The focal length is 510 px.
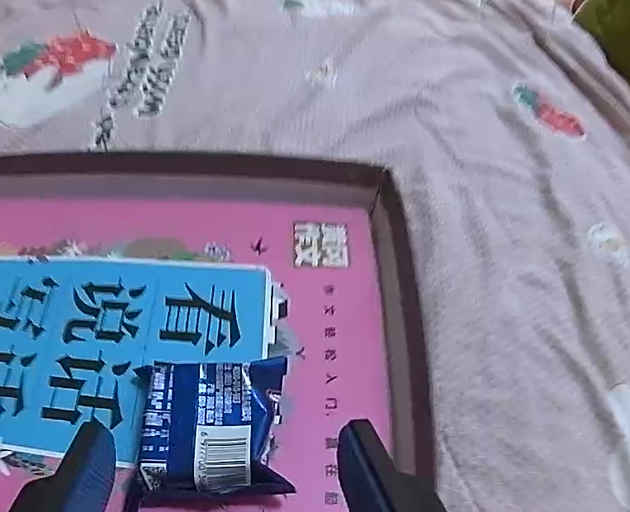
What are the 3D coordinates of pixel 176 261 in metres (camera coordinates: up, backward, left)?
(-0.003, -0.268, 0.075)

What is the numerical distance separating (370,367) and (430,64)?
1.021 ft

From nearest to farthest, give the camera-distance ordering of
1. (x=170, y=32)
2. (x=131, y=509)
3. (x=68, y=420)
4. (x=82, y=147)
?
(x=131, y=509) < (x=68, y=420) < (x=82, y=147) < (x=170, y=32)

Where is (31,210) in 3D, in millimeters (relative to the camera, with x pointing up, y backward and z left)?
(31, -281, 175)

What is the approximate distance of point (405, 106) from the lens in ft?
1.27

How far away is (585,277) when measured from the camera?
29.7 centimetres

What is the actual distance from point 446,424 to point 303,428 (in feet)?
0.23

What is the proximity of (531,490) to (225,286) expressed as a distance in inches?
7.36

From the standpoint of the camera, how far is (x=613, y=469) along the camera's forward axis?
0.21 meters

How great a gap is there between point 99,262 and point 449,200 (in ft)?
0.72

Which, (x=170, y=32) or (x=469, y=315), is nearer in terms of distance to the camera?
(x=469, y=315)

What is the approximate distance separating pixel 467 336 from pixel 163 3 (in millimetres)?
452

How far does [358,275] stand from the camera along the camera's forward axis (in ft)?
0.90

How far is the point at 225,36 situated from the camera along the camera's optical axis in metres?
0.43

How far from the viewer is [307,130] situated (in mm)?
358

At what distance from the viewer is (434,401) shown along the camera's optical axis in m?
0.20

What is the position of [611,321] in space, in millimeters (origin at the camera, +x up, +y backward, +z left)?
(-35, -276, -187)

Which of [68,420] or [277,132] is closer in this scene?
[68,420]

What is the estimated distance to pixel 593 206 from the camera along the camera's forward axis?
34.2 cm

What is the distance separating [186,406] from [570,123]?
406 millimetres

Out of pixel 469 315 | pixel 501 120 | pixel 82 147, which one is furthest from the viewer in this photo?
pixel 501 120

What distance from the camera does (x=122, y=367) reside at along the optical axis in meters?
0.22

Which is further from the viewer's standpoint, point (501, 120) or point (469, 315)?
point (501, 120)
